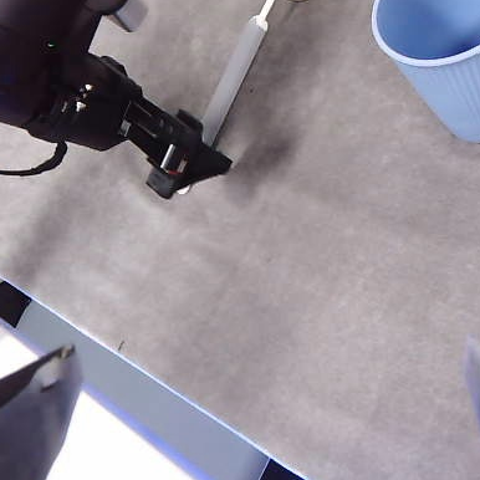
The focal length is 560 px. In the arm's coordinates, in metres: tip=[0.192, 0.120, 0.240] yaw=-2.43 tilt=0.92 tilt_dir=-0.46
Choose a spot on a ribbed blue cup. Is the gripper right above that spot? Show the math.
Ribbed blue cup: at (455, 16)
Going straight down, the gripper lands at: (466, 473)
Offset right in the picture ≈ 0.039 m
Offset up in the picture ≈ 0.255 m
Picture right, in the arm's axes = (cos(yaw), sin(yaw)) = (cos(-2.43), sin(-2.43)) = (-0.757, -0.653)
Picture up, in the arm's axes = (-sin(yaw), cos(yaw)) = (0.653, -0.757)
Move = offset right × picture right + offset up × picture up = 0.039 × (-0.757, -0.653) + 0.255 × (0.653, -0.757) = (0.137, -0.219) m
Target = tip + move = (0.192, 0.120) + (0.137, -0.219) = (0.329, -0.099) m
Length of the move = √(0.137² + (-0.219)²) = 0.258 m
Lined up (within 0.02 m)? 0.258 ≥ 0.02, so no
